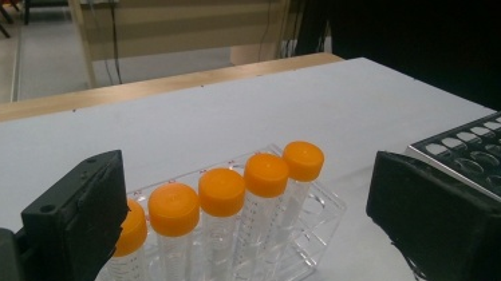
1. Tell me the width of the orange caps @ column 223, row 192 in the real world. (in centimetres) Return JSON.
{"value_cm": 2.0}
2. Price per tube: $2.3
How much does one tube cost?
One tube costs $2.3.
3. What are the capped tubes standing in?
A clear plastic rack
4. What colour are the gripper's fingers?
Black
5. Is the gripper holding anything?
No, its jaws are open and nothing is gripped between them.
